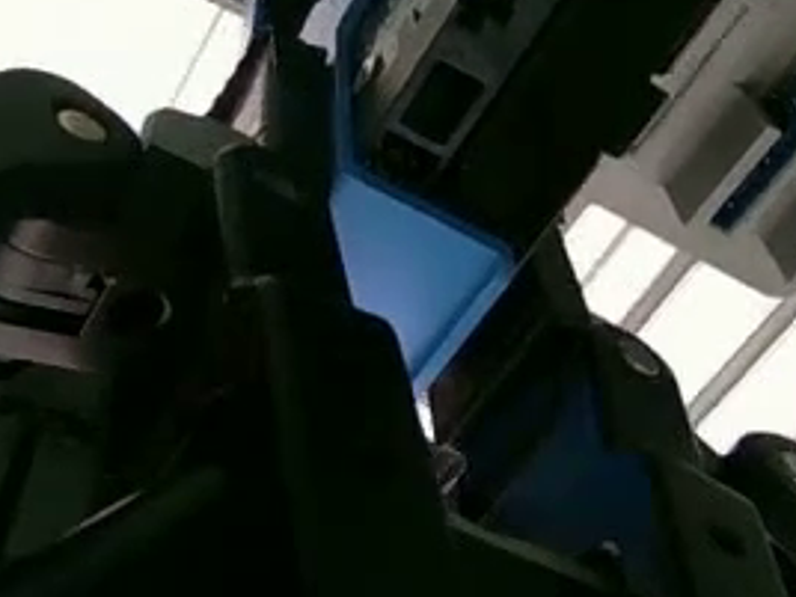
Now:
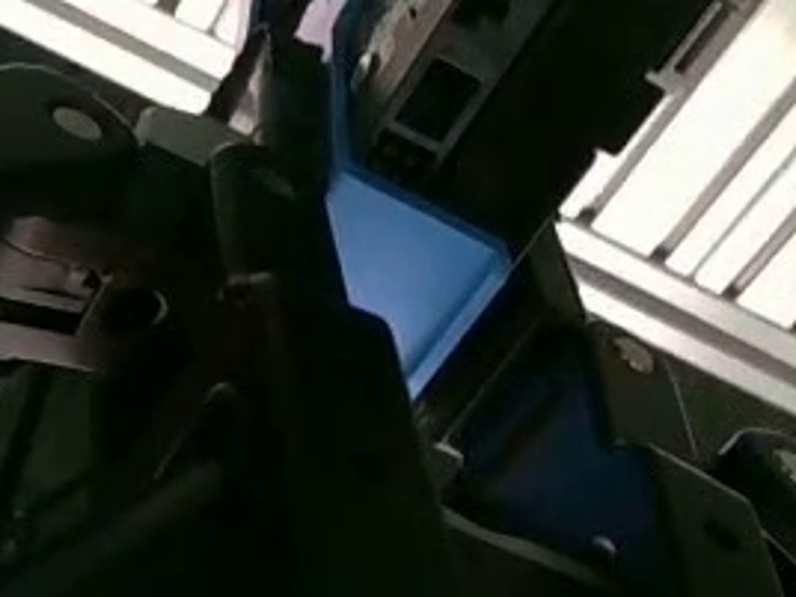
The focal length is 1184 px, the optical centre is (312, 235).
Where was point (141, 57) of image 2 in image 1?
hidden
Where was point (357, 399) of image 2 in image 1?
on the gripper
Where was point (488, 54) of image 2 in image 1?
moved
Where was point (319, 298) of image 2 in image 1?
on the gripper
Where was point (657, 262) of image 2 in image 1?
hidden
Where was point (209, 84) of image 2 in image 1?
hidden
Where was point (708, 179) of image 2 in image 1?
out of view
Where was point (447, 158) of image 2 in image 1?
moved
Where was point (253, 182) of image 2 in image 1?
on the gripper
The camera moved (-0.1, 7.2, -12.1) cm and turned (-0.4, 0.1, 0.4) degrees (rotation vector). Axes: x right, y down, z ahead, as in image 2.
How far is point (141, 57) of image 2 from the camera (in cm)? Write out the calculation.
In image 1: hidden, so can't triangulate
Estimated depth ≈ 47.6 cm
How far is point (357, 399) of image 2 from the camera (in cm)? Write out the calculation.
In image 1: it moves with the camera, so can't triangulate
Estimated depth ≈ 8.7 cm
